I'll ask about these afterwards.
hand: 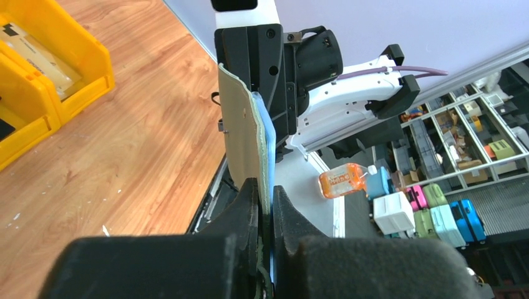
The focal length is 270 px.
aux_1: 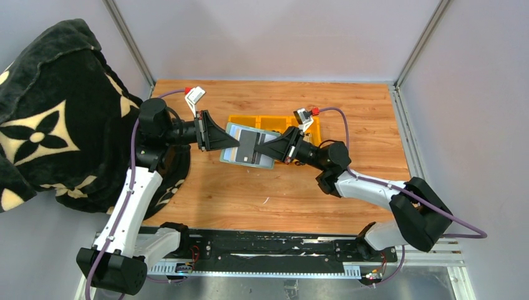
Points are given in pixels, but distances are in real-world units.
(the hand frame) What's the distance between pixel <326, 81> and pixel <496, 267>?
184.2 in
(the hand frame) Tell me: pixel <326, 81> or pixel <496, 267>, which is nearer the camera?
pixel <326, 81>
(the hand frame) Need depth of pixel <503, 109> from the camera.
168.3 in
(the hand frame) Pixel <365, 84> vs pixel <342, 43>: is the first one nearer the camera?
yes
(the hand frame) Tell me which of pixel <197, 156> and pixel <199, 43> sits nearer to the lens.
pixel <197, 156>
